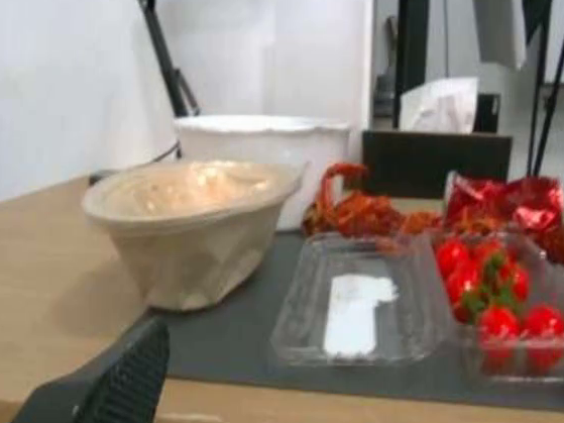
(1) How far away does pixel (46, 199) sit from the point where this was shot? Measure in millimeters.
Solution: 714 mm
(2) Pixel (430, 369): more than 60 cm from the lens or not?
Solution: no
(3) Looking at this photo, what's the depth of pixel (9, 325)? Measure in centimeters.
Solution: 35.1 cm
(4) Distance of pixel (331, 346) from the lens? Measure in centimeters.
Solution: 30.0 cm
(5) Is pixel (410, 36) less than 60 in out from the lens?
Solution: yes
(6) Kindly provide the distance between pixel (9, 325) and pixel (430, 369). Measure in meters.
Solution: 0.284 m
